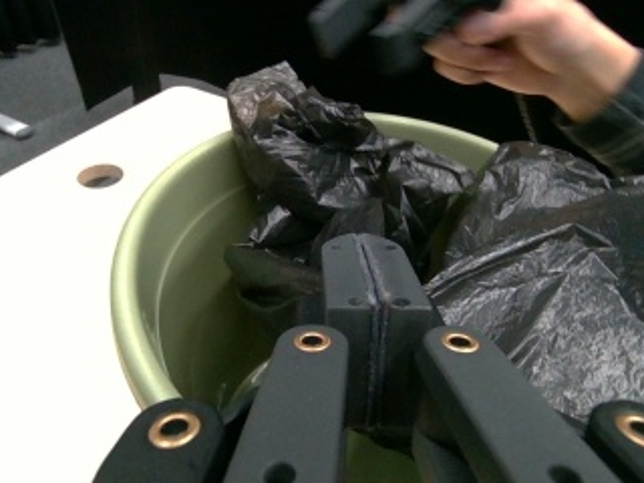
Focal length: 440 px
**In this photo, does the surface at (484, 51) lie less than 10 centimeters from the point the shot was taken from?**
no

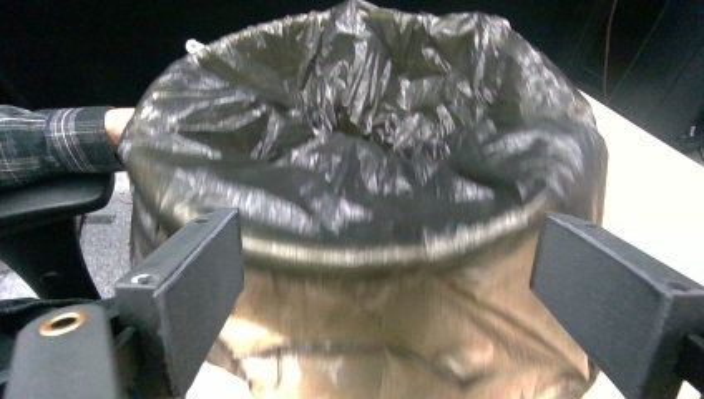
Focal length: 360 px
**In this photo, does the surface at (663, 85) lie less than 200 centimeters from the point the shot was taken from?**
yes

